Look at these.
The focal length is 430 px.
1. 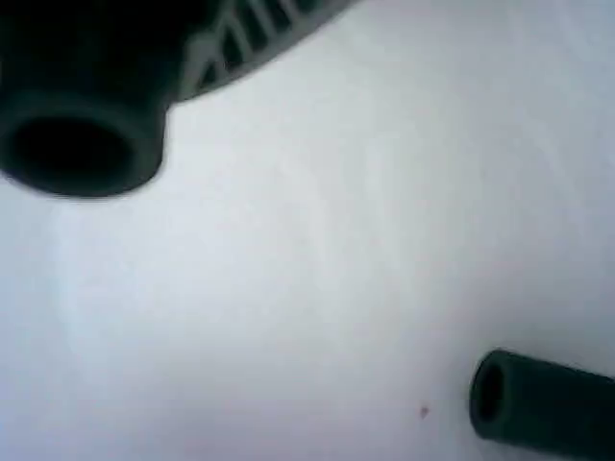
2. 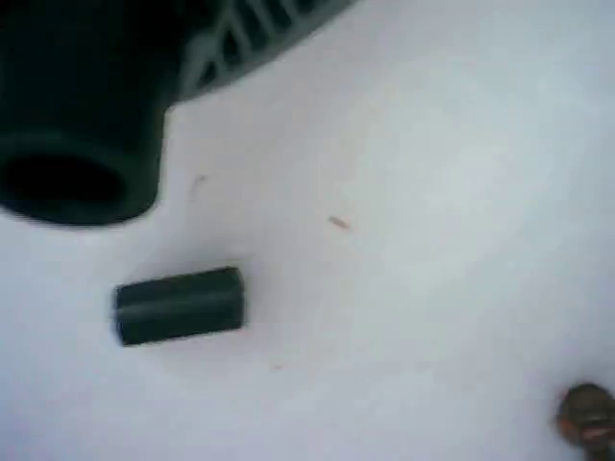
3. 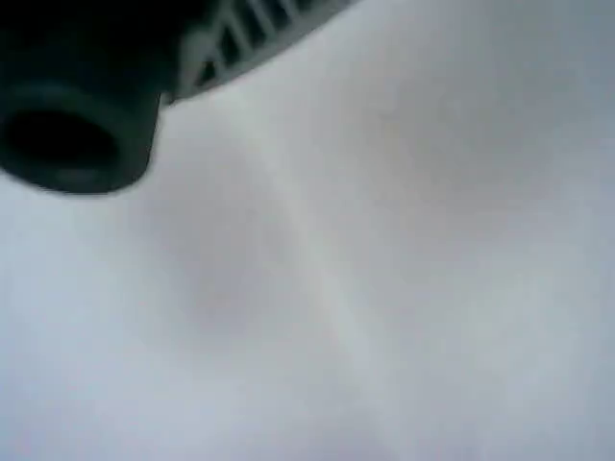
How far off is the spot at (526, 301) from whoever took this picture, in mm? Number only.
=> 192
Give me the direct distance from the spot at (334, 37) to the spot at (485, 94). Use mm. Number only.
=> 69
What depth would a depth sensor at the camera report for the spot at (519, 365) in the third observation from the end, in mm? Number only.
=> 217
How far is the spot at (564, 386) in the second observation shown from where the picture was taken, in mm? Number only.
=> 237
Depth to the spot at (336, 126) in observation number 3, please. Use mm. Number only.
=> 192
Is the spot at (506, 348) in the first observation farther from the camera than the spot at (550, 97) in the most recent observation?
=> yes
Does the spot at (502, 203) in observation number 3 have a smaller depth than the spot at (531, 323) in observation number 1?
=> yes
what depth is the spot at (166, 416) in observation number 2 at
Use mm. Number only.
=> 217
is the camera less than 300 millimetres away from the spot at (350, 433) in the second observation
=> yes
